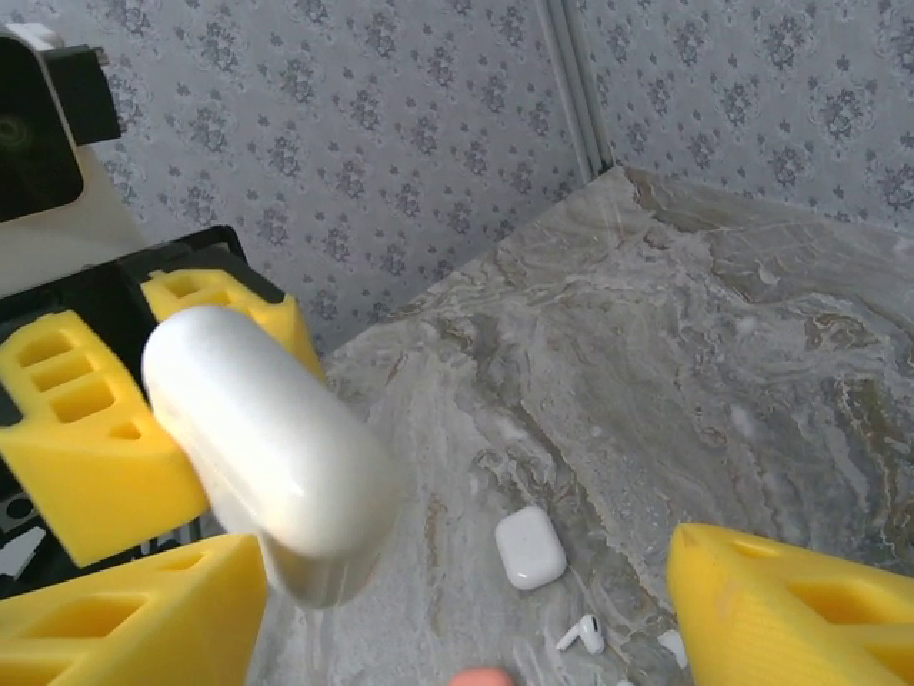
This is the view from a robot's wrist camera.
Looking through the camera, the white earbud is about 35.3 cm away.
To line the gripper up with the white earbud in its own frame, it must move 24.3 cm down.
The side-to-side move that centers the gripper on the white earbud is 8.1 cm right.
